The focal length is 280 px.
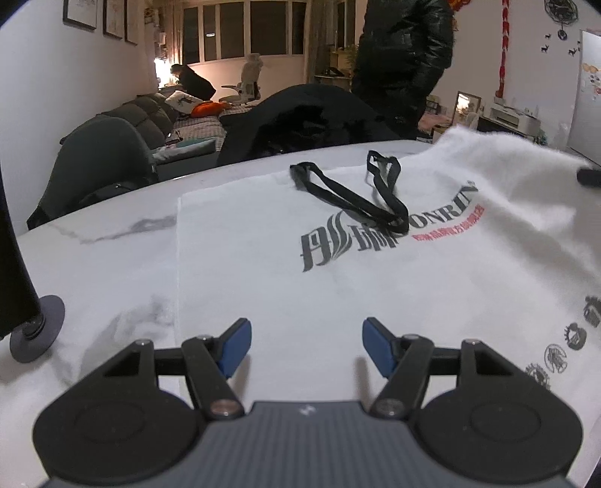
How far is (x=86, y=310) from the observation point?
0.192 metres

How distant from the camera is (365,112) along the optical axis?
0.913m

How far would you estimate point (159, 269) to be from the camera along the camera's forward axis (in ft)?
0.777

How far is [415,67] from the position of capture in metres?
0.917

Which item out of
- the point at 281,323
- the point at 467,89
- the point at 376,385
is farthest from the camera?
the point at 467,89

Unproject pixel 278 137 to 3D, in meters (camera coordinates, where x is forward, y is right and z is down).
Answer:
(0.728, -0.081, -0.336)

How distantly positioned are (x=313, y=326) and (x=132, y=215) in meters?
0.285

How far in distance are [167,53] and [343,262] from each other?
15.356ft

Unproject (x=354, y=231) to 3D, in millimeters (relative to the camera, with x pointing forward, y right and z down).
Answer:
(281, 47, -27)

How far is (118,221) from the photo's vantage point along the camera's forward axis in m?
0.305

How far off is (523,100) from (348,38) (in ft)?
10.008

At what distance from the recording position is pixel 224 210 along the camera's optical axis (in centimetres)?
31.5

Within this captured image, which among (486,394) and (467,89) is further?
(467,89)

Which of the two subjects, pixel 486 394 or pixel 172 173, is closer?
pixel 486 394

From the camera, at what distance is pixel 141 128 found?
1.485 metres

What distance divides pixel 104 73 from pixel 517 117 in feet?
9.733

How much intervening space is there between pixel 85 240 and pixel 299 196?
0.285 metres

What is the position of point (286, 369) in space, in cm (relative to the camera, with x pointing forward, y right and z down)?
(16.7, -1.4, 7.1)

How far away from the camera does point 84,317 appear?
0.186 m

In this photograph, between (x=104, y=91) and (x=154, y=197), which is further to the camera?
(x=104, y=91)

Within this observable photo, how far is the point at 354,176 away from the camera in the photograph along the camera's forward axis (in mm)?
388

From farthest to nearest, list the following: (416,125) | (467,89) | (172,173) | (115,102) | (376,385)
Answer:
(467,89)
(115,102)
(416,125)
(172,173)
(376,385)

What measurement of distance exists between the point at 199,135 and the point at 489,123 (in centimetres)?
227.3
